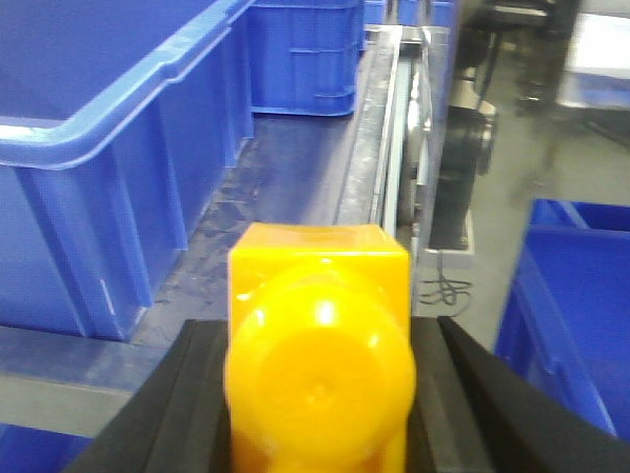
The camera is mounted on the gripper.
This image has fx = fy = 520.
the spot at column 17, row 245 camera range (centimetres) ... 32.6
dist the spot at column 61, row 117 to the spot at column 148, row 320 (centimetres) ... 38.3
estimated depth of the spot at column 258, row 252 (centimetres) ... 9.5
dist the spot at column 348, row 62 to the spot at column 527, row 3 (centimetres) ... 45.0
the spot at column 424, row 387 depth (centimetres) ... 9.0
